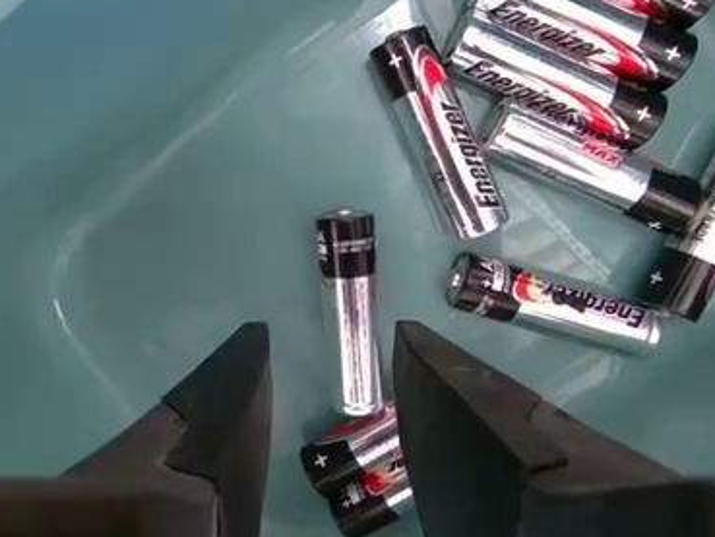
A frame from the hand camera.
more distant: the spot at pixel (43, 332) or the spot at pixel (497, 462) ... spot at pixel (43, 332)
the spot at pixel (373, 107) distance from viewpoint (metres) ... 0.157
the spot at pixel (353, 237) depth (from camera) (metres) ... 0.152
the spot at pixel (229, 214) observed depth (metres) ... 0.160
the spot at pixel (617, 66) depth value (metres) ... 0.150
camera-to-spot at pixel (330, 396) distance (metres) ... 0.170
dist the spot at pixel (497, 462) to the spot at pixel (330, 396) (metres) ... 0.104
